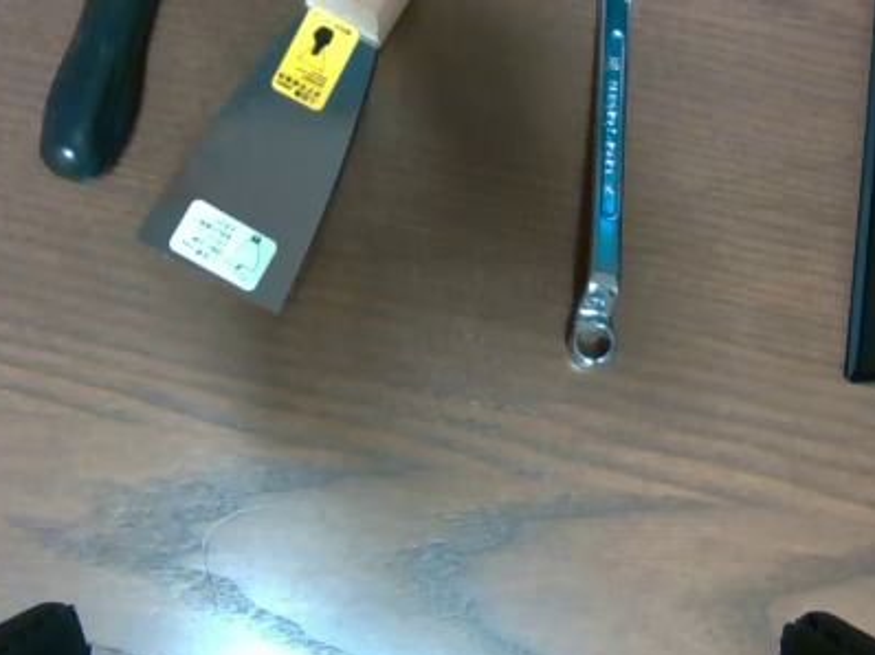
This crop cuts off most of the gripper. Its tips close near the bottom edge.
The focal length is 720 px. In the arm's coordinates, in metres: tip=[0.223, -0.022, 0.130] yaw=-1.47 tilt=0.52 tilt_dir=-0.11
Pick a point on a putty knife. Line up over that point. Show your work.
Putty knife: pixel (238, 216)
Spot straight below the gripper: (382, 519)
Offset right in the image ≈ -0.048 m
Offset up in the image ≈ 0.096 m
Image right, in the arm's axes = (cos(yaw), sin(yaw)) = (cos(-1.47), sin(-1.47)) = (0.101, -0.995)
Image up, in the arm's axes = (-sin(yaw), cos(yaw)) = (0.995, 0.101)
Move = offset right · image right + offset up · image up = -0.048 · (0.101, -0.995) + 0.096 · (0.995, 0.101) = (0.091, 0.057) m
Goal = tip + move = (0.223, -0.022) + (0.091, 0.057) = (0.314, 0.035) m
Distance to move = √(0.091² + 0.057²) = 0.107 m
Lined up before moving (within 0.02 m)? 0.107 ≥ 0.02, so no
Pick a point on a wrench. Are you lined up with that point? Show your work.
Wrench: pixel (594, 337)
Spot straight below the gripper: (382, 519)
Offset right in the image ≈ 0.071 m
Offset up in the image ≈ 0.061 m
Image right, in the arm's axes = (cos(yaw), sin(yaw)) = (cos(-1.47), sin(-1.47)) = (0.101, -0.995)
Image up, in the arm's axes = (-sin(yaw), cos(yaw)) = (0.995, 0.101)
Move = offset right · image right + offset up · image up = 0.071 · (0.101, -0.995) + 0.061 · (0.995, 0.101) = (0.068, -0.064) m
Goal = tip + move = (0.223, -0.022) + (0.068, -0.064) = (0.291, -0.086) m
Distance to move = √(0.068² + (-0.064)²) = 0.093 m
Lined up (within 0.02 m)? 0.093 ≥ 0.02, so no
